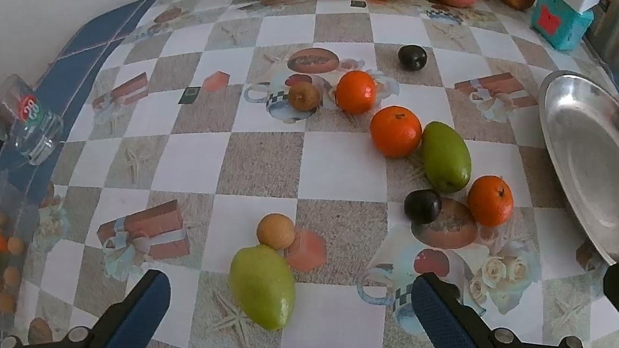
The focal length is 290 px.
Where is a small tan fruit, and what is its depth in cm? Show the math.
Location: (277, 230)
Edges: (258, 223), (294, 238)
Size in pixels = sqrt((294 - 258)^2 + (238 - 223)^2) = 39 px
Real size: about 2.5 cm
Distance from the camera = focal length * real size / size in pixels = 290 * 2.5 / 39 = 18.6 cm
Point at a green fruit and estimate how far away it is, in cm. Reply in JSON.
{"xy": [260, 279], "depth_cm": 16.2}
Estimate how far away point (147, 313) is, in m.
0.083
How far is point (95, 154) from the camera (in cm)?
27.9
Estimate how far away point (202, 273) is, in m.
0.203
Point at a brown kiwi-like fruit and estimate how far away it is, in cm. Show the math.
Location: (303, 96)
Edges: (287, 96), (320, 96)
Size in pixels = 320 - 287 = 33 px
Real size: about 2.7 cm
Distance from the camera = focal length * real size / size in pixels = 290 * 2.7 / 33 = 23.7 cm
